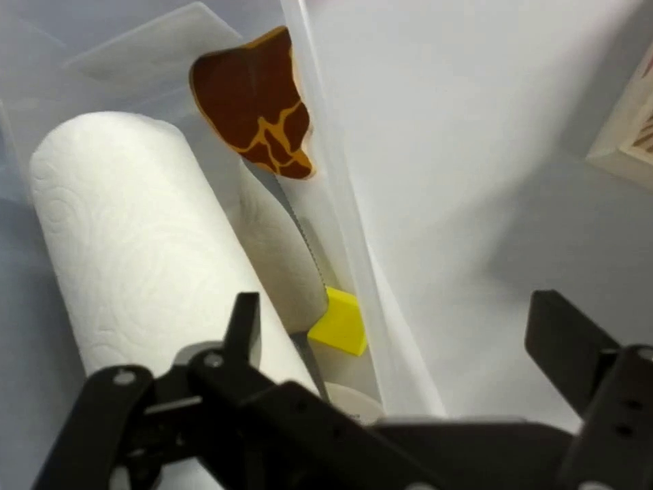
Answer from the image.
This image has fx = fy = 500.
distance from camera to the surface at (160, 463)?
=> The z-distance from the camera to the surface at (160, 463) is 0.112m.
Verify: the toy steak at pixel (253, 101) has smaller depth from the camera than the surface at (128, 414).
=> no
distance from camera to the roll at pixel (137, 237)?
=> Seen from the camera, the roll at pixel (137, 237) lies at a depth of 0.210m.
Is the surface at (551, 385) set back farther from the camera than the surface at (195, 186)?
=> yes
